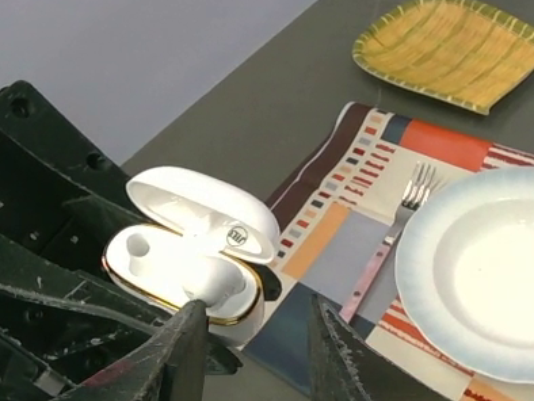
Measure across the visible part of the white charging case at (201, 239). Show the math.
Actual size ≈ 4.2 cm
Endpoints: (167, 308), (229, 184)
Size in the image = √((229 − 167)² + (308 − 184)²) = 139 px
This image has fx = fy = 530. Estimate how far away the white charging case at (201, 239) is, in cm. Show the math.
Distance = focal length × actual size / size in the image = 530 × 4.2 / 139 = 16.0 cm
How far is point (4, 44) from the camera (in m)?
0.591
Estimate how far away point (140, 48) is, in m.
0.703
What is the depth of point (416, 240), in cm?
47.4
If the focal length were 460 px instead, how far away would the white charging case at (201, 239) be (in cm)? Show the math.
Distance = focal length × actual size / size in the image = 460 × 4.2 / 139 = 13.9 cm
